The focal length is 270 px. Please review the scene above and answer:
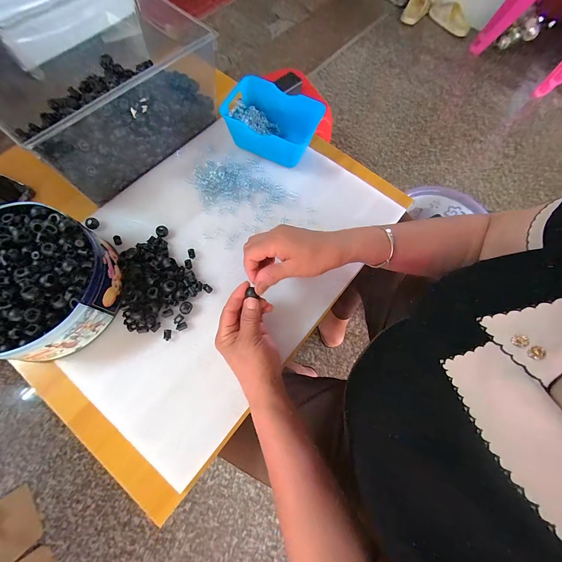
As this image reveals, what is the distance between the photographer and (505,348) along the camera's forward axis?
18.3cm

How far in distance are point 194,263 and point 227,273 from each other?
0.052m

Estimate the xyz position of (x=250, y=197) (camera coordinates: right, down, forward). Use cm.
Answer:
(-5.1, -13.8, 44.6)

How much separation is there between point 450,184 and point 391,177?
258 mm

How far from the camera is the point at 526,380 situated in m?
0.166

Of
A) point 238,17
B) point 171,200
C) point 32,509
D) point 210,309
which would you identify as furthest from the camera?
point 238,17

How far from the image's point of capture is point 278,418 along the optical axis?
303mm

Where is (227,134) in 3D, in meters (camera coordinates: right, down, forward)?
(-0.095, -0.260, 0.480)

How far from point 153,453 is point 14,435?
0.765 m

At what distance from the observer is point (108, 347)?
358mm

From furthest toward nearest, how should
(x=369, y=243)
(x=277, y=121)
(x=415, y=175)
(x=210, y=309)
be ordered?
(x=415, y=175) → (x=277, y=121) → (x=210, y=309) → (x=369, y=243)

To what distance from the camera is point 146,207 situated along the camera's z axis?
434 mm

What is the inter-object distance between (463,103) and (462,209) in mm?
941

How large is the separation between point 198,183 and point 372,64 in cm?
136.4

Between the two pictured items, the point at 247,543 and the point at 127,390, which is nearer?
the point at 127,390

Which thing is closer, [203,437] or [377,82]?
[203,437]

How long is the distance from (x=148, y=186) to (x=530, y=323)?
51.0 centimetres

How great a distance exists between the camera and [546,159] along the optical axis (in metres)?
1.261

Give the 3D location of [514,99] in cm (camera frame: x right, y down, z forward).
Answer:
(119.5, -93.1, 138.0)

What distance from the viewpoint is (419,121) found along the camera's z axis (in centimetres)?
123.9

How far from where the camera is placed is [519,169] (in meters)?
1.195

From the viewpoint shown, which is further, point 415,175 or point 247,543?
point 415,175

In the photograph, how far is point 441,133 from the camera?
4.002 ft
